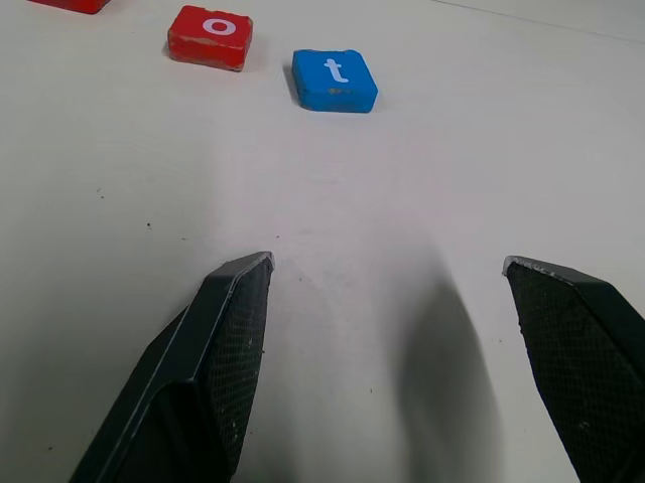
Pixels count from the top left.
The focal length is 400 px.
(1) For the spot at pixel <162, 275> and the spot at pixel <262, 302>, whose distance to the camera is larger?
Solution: The spot at pixel <162, 275>
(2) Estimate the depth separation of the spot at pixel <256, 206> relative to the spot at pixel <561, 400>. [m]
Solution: 0.049 meters
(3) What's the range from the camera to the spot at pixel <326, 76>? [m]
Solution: 0.158 meters
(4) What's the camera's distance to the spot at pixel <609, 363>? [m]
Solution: 0.062 meters
